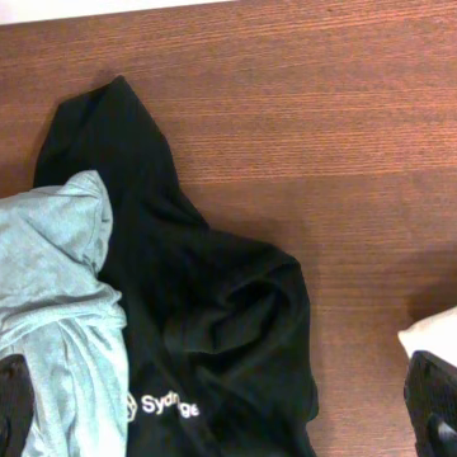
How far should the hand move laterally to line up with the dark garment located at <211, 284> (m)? 0.007 m to the left.
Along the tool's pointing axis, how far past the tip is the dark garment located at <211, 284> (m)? 0.178 m.
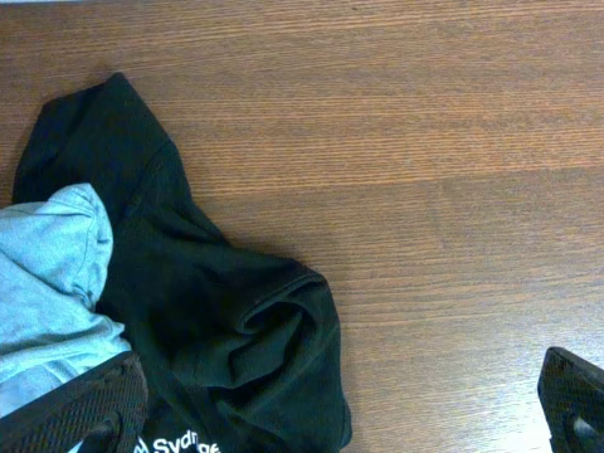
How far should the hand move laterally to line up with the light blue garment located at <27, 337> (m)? 0.186 m to the left.
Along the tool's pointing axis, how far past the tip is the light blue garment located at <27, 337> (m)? 0.112 m.
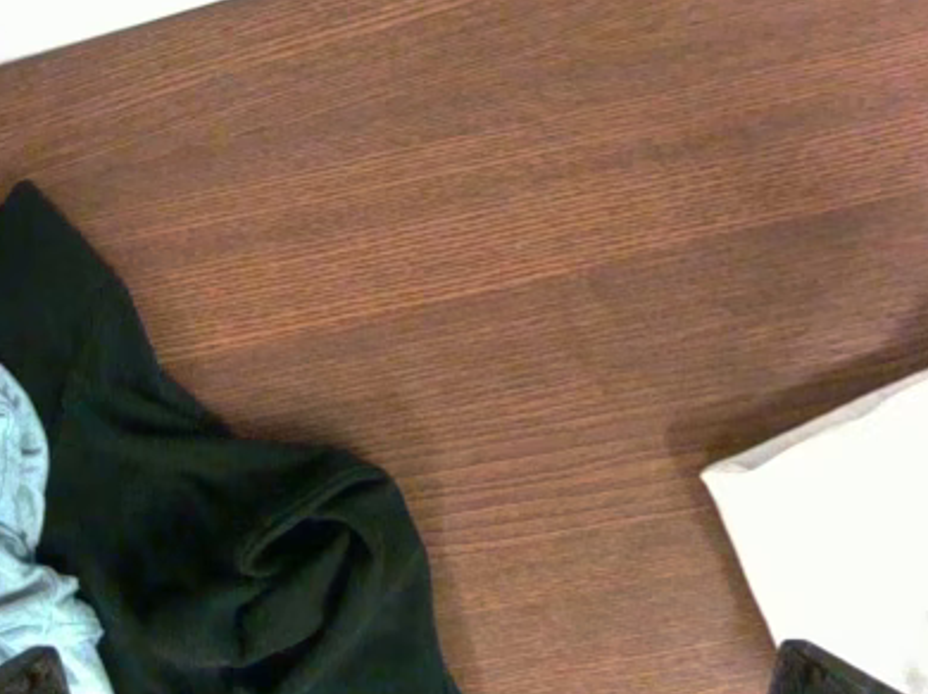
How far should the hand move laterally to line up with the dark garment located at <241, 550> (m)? 0.067 m to the left.
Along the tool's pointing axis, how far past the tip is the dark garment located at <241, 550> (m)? 0.160 m.
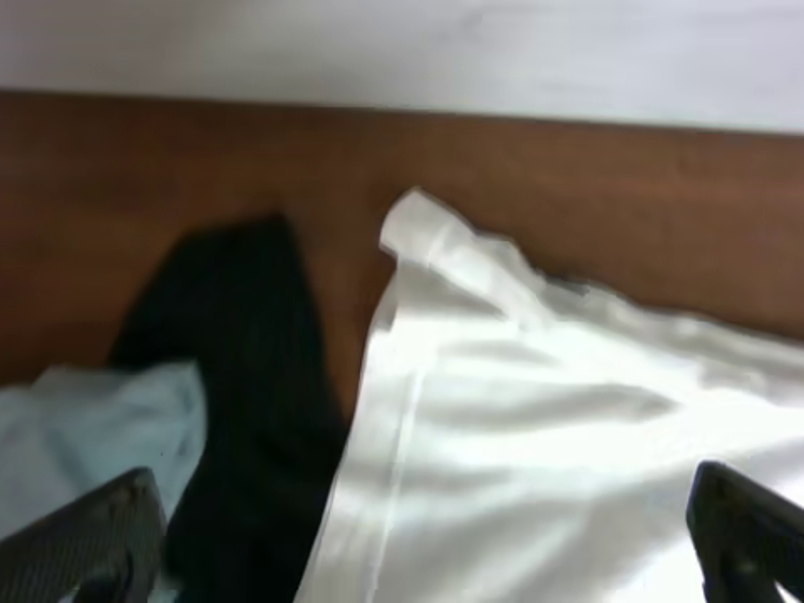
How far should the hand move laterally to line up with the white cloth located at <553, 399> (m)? 0.051 m to the right.
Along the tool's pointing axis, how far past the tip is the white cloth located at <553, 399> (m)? 0.109 m.
